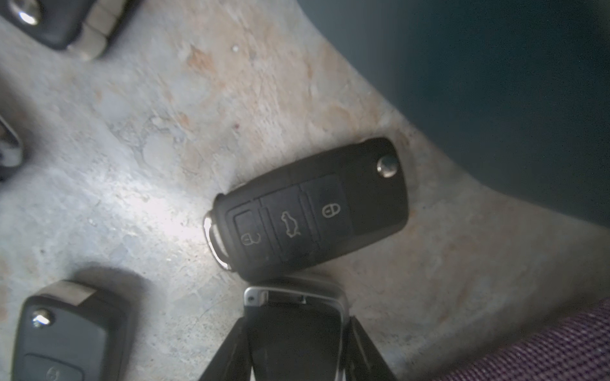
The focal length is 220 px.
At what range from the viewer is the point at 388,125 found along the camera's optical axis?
0.275 ft

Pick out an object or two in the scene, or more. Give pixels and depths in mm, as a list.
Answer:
- black car key (293, 346): 83 mm

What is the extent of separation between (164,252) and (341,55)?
0.316ft

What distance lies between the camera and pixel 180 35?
7.1 cm

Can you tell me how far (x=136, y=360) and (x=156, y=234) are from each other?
60mm

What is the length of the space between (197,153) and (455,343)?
145 millimetres

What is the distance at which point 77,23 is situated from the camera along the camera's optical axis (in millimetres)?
56

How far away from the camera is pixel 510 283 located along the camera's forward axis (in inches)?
4.11

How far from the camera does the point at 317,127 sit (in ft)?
0.266

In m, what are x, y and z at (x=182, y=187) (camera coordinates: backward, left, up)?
(-0.080, 0.047, 0.001)

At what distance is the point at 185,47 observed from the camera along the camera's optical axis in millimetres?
72

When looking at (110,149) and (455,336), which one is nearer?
(110,149)

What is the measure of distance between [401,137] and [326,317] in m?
0.071

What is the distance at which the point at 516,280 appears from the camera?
104 millimetres

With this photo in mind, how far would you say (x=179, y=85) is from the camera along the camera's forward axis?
0.074 metres

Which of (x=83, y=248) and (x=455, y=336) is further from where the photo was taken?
(x=455, y=336)

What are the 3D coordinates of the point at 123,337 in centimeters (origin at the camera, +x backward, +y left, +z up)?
(-8.4, 7.5, -5.7)
